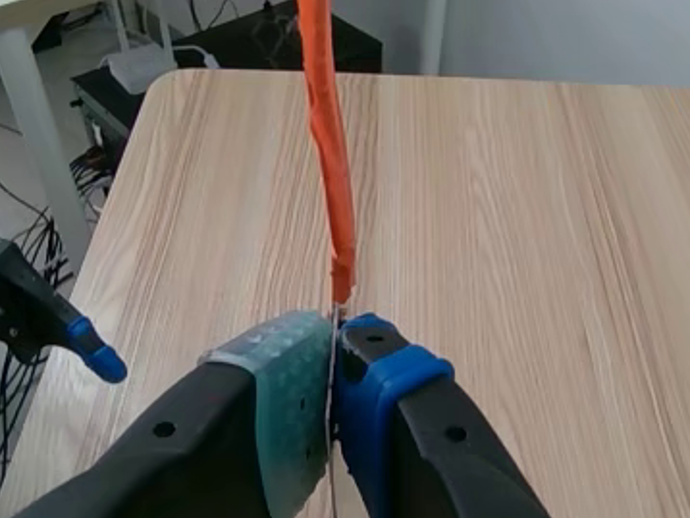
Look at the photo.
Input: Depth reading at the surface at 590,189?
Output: 601 millimeters from the camera.
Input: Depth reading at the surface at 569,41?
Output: 1194 millimeters from the camera.
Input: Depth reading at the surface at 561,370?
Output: 472 millimeters from the camera.
